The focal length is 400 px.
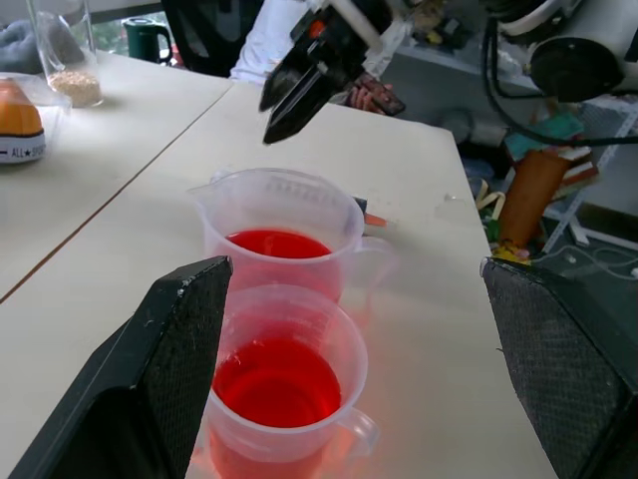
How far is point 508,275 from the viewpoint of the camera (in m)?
0.084

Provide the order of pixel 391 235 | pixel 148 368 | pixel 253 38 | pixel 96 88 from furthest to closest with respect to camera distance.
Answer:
pixel 253 38 > pixel 96 88 > pixel 391 235 > pixel 148 368

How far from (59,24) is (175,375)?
21.67 inches

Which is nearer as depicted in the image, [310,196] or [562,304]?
[562,304]

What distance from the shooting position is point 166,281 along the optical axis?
0.076m

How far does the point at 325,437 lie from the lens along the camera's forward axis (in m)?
0.177

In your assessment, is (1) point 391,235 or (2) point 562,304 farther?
(1) point 391,235

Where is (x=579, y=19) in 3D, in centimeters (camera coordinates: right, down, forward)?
(18.1, -15.6, 27.1)

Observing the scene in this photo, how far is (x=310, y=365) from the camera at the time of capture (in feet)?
0.727

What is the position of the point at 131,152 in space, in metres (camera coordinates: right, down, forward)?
(-0.214, -0.101, 0.438)

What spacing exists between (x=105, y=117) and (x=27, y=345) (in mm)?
347

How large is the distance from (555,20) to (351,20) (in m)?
0.146

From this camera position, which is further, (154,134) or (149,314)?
(154,134)

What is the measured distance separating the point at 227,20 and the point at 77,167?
883 mm

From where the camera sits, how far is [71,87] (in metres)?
0.481

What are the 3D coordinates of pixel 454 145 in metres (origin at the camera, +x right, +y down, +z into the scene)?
(0.220, -0.160, 0.648)

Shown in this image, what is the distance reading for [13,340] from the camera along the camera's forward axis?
242 millimetres

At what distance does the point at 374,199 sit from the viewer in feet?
1.498

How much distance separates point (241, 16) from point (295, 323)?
3.687 feet

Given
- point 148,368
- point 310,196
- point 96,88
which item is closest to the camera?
point 148,368

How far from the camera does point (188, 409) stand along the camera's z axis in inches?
2.80

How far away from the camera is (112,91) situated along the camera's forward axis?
55.5cm

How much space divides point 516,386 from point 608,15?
304 mm
